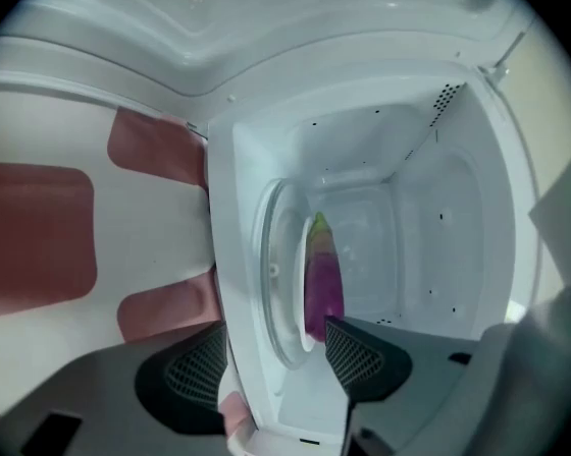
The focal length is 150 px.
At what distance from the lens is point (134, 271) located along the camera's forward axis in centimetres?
6.4

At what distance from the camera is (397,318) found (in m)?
0.24

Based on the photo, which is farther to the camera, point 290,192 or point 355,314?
point 355,314

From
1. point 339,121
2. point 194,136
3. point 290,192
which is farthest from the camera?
point 290,192

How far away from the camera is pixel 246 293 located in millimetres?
97

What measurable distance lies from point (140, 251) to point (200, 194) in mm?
69

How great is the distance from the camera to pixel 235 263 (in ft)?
0.33

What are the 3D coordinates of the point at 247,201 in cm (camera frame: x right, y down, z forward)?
(-2.8, -2.0, 11.1)

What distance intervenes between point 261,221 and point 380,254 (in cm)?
27.8

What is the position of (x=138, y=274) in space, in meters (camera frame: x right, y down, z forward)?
(-0.088, 0.026, 0.066)

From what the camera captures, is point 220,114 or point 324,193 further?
point 324,193

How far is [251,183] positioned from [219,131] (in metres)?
0.05

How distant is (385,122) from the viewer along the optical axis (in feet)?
0.45

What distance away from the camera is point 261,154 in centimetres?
13.7

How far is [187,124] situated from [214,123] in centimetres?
2.1

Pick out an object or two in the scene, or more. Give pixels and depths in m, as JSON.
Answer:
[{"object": "turntable", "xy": [278, 232], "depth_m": 0.154}]

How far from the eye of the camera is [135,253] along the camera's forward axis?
67 mm

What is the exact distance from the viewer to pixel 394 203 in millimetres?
274
